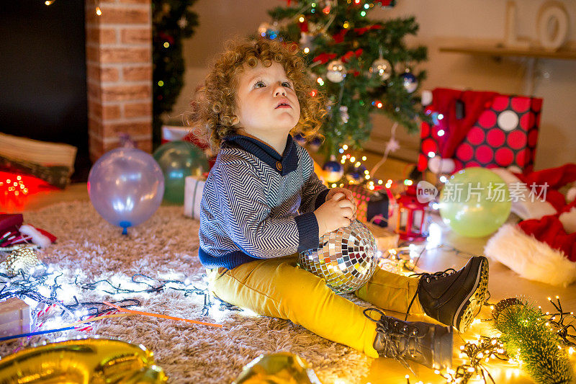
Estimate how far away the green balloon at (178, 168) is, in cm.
237.1
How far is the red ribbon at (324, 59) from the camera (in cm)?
238.7
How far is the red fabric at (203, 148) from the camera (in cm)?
247.3
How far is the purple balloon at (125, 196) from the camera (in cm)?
193.0
